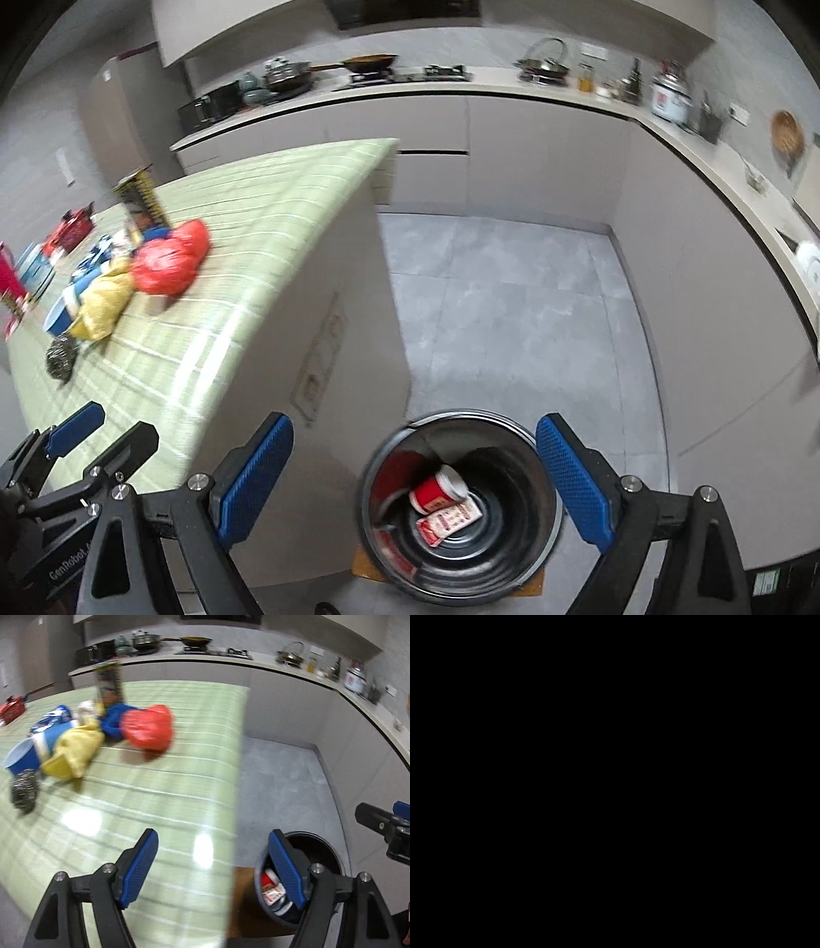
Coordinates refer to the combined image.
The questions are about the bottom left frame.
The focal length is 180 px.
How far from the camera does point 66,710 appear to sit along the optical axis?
11.37 inches

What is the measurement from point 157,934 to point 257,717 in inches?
72.02

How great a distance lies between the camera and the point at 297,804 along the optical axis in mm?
1286

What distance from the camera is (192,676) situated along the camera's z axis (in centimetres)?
146.4

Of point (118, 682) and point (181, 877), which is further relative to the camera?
point (118, 682)

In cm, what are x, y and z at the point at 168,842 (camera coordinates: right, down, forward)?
(-3.6, 6.0, 16.9)

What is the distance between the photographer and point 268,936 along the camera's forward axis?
390mm

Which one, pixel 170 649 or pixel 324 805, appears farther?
pixel 170 649

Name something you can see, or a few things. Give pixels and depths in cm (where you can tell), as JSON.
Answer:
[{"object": "blue wrapper", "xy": [51, 720]}, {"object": "blue cup", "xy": [23, 759]}, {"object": "green table", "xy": [157, 789], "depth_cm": 21.4}, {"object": "yellow bag", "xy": [74, 751], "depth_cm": 19.3}, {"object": "red bag", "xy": [148, 728], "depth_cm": 23.5}, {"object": "kitchen counter", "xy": [350, 695], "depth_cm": 104.5}]

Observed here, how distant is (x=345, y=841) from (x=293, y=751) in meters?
1.070

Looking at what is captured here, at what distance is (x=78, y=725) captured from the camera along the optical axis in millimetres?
243

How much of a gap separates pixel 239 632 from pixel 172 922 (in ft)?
7.331

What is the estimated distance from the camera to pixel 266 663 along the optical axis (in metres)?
1.332

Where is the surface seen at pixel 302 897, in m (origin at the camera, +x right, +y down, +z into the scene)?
(0.042, 0.050, 0.058)

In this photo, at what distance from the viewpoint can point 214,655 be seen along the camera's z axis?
1306mm

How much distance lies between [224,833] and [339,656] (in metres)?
2.204

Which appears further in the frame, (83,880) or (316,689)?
(316,689)

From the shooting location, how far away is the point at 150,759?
0.252 m
